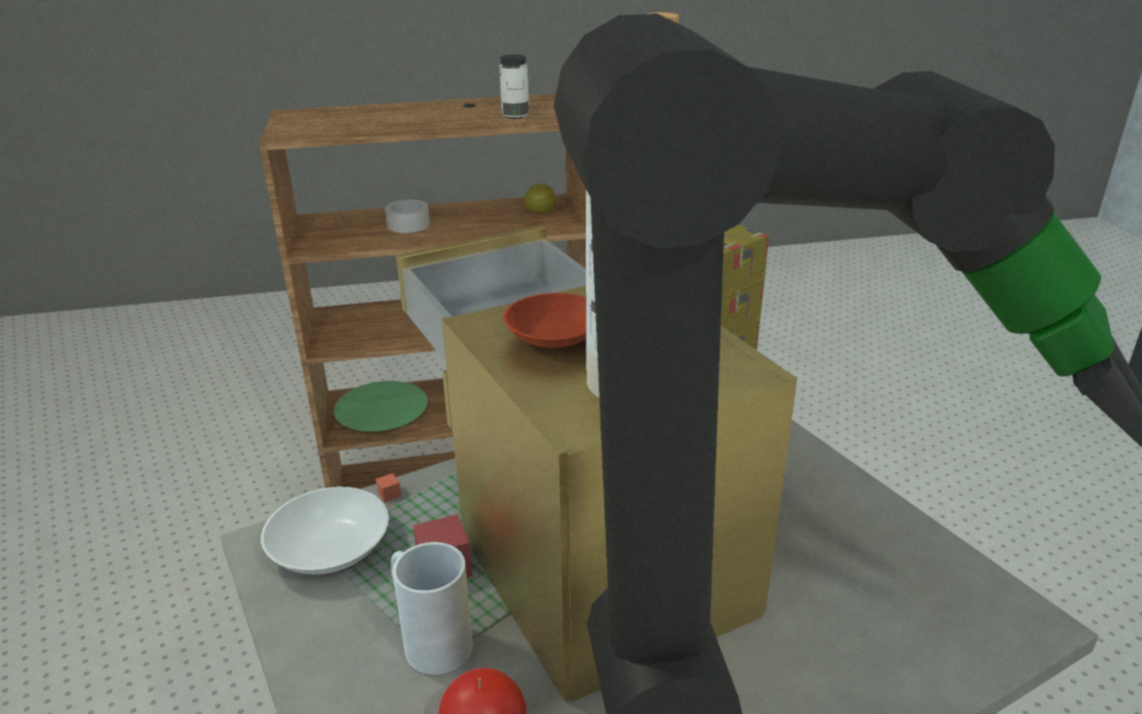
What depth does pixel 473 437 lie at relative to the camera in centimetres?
91.7

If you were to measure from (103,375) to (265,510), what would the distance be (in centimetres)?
112.5

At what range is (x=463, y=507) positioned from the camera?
1026 mm

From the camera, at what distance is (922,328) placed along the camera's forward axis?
342.1cm

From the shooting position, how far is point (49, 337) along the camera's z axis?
3.449 metres

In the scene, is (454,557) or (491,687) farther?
(454,557)

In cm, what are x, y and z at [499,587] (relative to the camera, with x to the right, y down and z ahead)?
(-7.9, 25.5, 97.0)

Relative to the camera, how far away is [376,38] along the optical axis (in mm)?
3369

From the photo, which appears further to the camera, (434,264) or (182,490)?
(182,490)

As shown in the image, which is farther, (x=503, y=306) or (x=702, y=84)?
(x=503, y=306)

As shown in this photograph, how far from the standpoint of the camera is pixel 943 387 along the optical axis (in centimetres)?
304.7

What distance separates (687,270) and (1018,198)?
0.252 m

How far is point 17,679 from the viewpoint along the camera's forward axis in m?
2.014

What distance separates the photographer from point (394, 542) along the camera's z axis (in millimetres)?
1056

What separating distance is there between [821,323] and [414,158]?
178.0 centimetres

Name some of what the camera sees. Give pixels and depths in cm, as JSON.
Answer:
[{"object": "block", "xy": [388, 487], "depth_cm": 111.7}, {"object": "bowl", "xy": [548, 319], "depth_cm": 90.2}]

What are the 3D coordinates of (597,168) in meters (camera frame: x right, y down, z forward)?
(0.012, -0.087, 0.406)

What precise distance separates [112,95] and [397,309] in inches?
68.92
